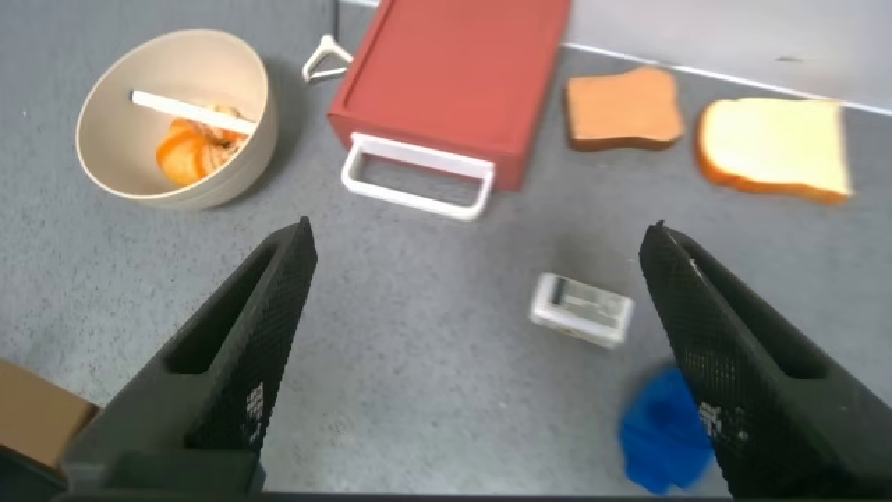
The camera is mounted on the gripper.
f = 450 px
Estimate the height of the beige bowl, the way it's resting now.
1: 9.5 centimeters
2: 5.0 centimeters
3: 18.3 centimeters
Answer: 1
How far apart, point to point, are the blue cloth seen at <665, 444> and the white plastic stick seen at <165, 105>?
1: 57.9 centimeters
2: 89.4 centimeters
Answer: 1
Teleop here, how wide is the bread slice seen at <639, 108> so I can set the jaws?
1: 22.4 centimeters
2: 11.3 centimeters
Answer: 2
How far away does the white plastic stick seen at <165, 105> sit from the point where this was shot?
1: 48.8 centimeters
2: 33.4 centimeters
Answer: 1
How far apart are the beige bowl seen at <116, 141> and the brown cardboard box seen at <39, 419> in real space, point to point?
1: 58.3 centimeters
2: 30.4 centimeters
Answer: 2
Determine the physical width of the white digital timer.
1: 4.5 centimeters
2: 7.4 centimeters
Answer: 1
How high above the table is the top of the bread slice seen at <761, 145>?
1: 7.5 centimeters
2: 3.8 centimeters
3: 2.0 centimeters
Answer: 3
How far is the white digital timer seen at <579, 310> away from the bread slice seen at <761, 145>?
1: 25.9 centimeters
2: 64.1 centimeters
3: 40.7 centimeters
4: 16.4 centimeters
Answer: 1
